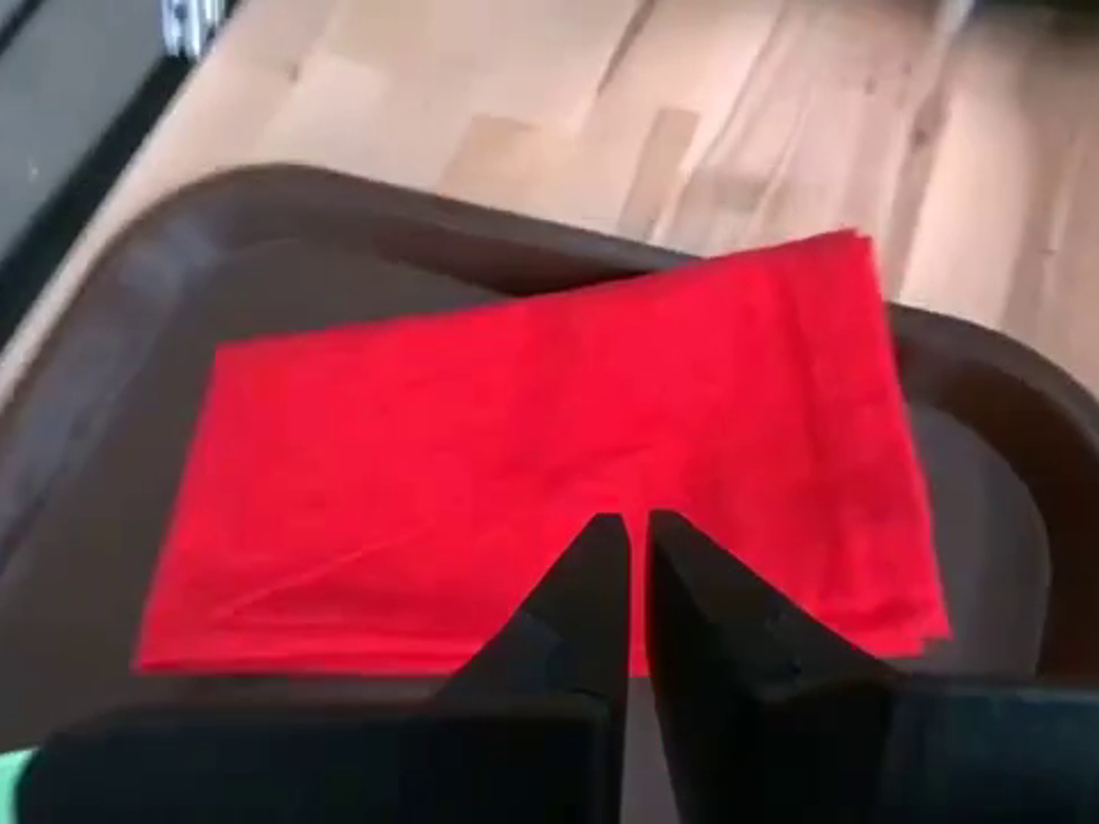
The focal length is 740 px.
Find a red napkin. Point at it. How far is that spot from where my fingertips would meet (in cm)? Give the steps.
Where the fingertips would meet: pixel (629, 540), depth ≈ 10.9 cm
Red napkin: pixel (420, 445), depth ≈ 24.3 cm
Ahead = object depth − fingertip depth = 24.3 − 10.9 = 13.4 cm
Right of the fingertips ≈ -5.5 cm
Down from the fingertips ≈ -0.8 cm
Straight-line distance = √(ahead² + right² + down²) = √(13.4² + (-5.5)² + (-0.8)²) = 14.5 cm
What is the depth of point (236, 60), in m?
0.34
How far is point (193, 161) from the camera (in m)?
0.32
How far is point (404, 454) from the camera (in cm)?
24.2
